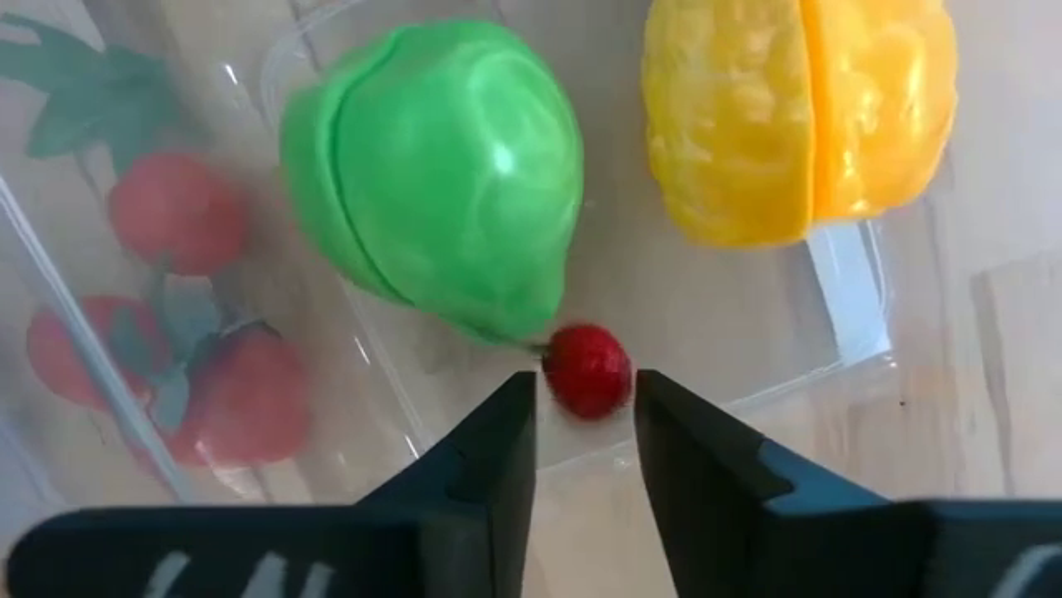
<question>What's the z-distance of the small red fruit at pixel (584, 366) from the camera? Answer in cm. Answer in JSON.</question>
<answer>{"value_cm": 11.6}</answer>
<question>How wide do my fingers need to spread to hold the small red fruit at pixel (584, 366)? Answer in cm. Answer in JSON.</question>
<answer>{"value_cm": 1.8}</answer>
